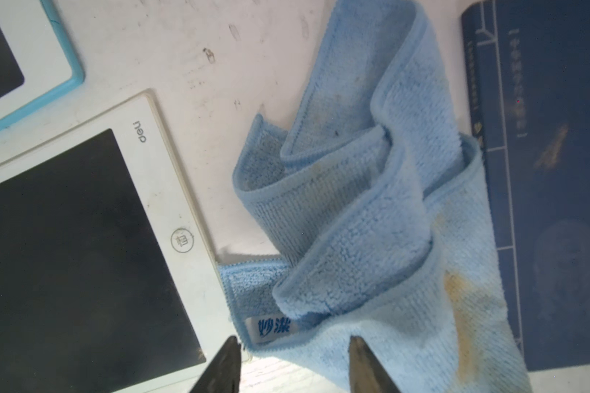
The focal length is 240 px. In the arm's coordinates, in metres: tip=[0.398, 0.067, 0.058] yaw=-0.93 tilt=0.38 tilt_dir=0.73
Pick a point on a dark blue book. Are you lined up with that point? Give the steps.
Dark blue book: at (551, 50)
Where the gripper would land: (293, 294)
Error right in the image ≈ 0.126 m
Error up in the image ≈ 0.122 m
Image right, in the arm's axes = (cos(yaw), sin(yaw)) = (cos(-0.93), sin(-0.93)) = (0.598, -0.802)
Image up, in the arm's axes = (-sin(yaw), cos(yaw)) = (0.802, 0.598)
Move = error right * image right + error up * image up = 0.126 * (0.598, -0.802) + 0.122 * (0.802, 0.598) = (0.173, -0.028) m
Goal = tip + move = (0.398, 0.067) + (0.173, -0.028) = (0.571, 0.039) m
Distance to move = sqrt(0.173^2 + (-0.028)^2) = 0.175 m
Lined up (within 0.02 m)? 0.175 >= 0.02, so no
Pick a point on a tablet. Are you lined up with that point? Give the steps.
Tablet: at (84, 310)
Where the gripper would land: (293, 294)
Error right in the image ≈ -0.129 m
Error up in the image ≈ -0.011 m
Image right, in the arm's axes = (cos(yaw), sin(yaw)) = (cos(-0.93), sin(-0.93)) = (0.598, -0.802)
Image up, in the arm's axes = (-sin(yaw), cos(yaw)) = (0.802, 0.598)
Move = error right * image right + error up * image up = -0.129 * (0.598, -0.802) + (-0.011) * (0.802, 0.598) = (-0.086, 0.097) m
Goal = tip + move = (0.398, 0.067) + (-0.086, 0.097) = (0.312, 0.164) m
Distance to move = sqrt((-0.086)^2 + 0.097^2) = 0.130 m
Lined up (within 0.02 m)? 0.130 >= 0.02, so no
